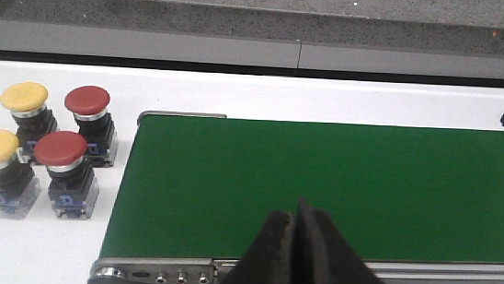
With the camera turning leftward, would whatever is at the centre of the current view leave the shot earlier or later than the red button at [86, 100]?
Earlier
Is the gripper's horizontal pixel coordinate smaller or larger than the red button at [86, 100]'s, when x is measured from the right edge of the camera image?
Smaller
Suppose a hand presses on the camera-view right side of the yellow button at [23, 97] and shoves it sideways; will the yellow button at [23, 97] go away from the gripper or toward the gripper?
Away from the gripper
